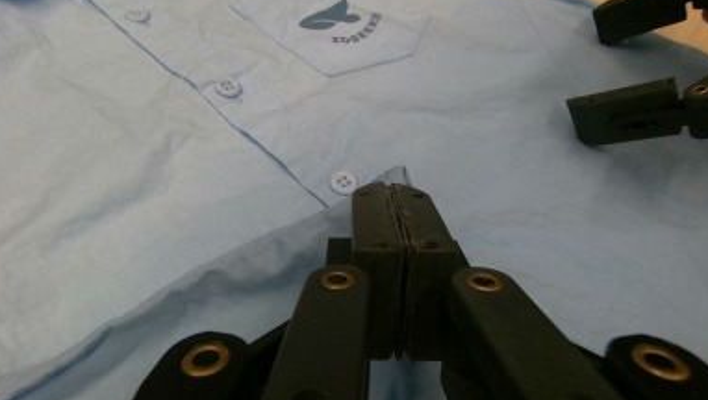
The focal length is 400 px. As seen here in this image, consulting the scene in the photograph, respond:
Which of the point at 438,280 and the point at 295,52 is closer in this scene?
the point at 438,280

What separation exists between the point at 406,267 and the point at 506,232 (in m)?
0.092

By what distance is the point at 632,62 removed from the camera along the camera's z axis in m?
0.230

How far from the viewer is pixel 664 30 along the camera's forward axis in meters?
0.253

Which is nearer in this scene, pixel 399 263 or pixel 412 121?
pixel 399 263

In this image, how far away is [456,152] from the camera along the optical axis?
0.181 m

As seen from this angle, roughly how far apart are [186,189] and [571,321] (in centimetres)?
15.1

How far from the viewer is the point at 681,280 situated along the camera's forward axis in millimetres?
154

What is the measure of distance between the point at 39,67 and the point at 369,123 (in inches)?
6.22

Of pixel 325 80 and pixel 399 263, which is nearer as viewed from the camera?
pixel 399 263

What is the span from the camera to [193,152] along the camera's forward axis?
0.167 m

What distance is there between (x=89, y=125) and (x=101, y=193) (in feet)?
0.126

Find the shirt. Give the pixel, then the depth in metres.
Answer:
(149, 162), 0.163 metres

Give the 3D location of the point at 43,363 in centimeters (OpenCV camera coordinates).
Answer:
(-9.3, 4.9, 12.0)

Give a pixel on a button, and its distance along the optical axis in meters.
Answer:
(340, 182), 0.165 meters

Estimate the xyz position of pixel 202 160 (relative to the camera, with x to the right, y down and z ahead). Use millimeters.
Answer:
(-62, -16, 166)

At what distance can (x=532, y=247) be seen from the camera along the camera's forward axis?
0.157 meters

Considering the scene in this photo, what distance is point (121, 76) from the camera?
7.45 inches

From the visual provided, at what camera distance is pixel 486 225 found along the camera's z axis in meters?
0.161
